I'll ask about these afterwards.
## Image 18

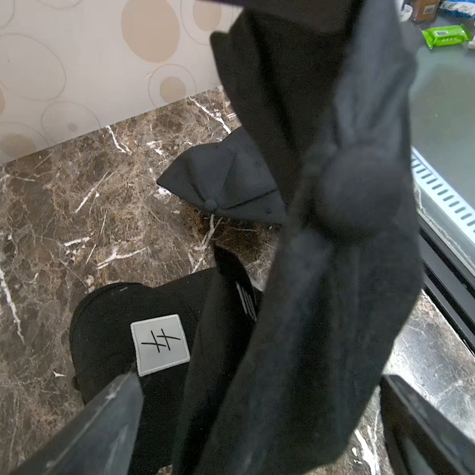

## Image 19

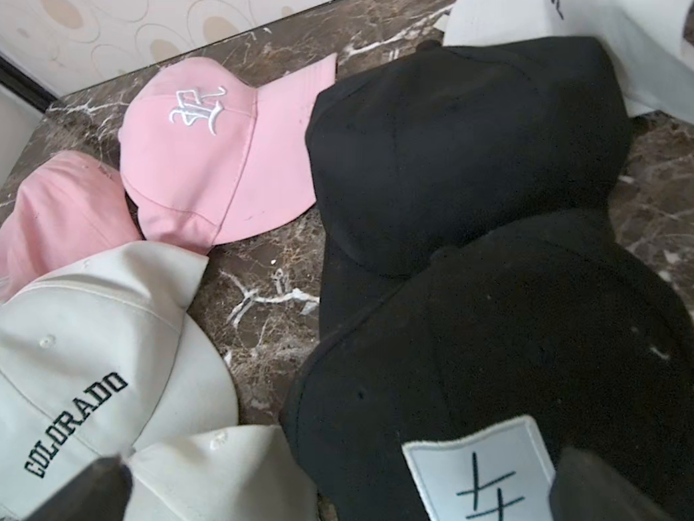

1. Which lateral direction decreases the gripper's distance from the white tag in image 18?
Left
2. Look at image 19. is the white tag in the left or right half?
Right
